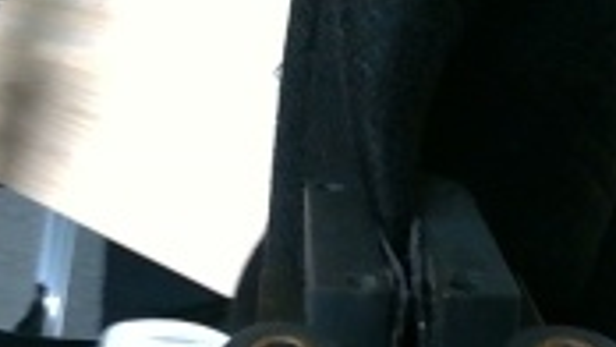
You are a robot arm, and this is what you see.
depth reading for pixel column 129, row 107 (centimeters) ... 46.5
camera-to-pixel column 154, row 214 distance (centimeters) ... 45.3
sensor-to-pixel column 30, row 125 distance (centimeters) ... 53.5
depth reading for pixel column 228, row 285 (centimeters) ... 41.4
